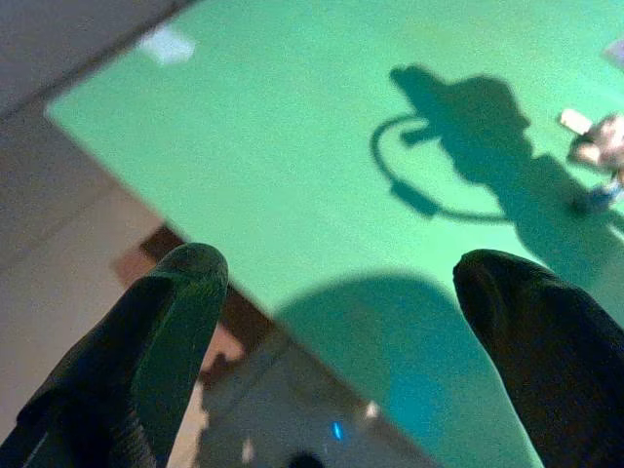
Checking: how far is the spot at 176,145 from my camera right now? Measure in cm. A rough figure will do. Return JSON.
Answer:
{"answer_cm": 31}
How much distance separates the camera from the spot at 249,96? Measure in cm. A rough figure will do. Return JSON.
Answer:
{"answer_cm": 33}
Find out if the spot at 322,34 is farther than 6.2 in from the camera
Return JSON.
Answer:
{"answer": true}
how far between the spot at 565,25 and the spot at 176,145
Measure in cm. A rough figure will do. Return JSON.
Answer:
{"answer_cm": 38}
